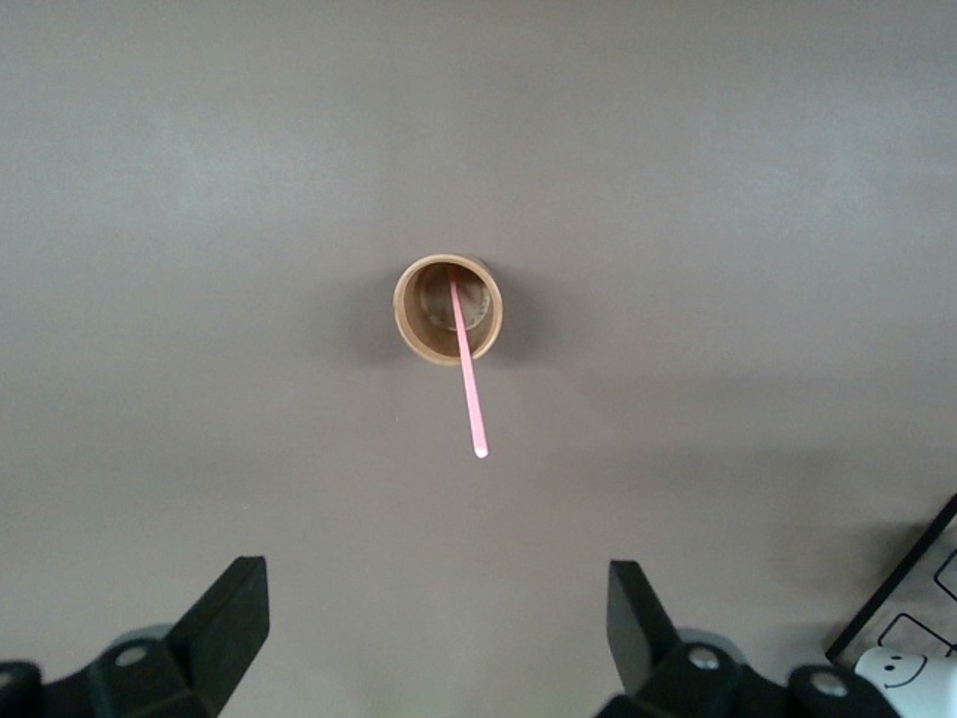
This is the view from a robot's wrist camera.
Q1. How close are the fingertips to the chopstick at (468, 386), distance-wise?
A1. 24 centimeters.

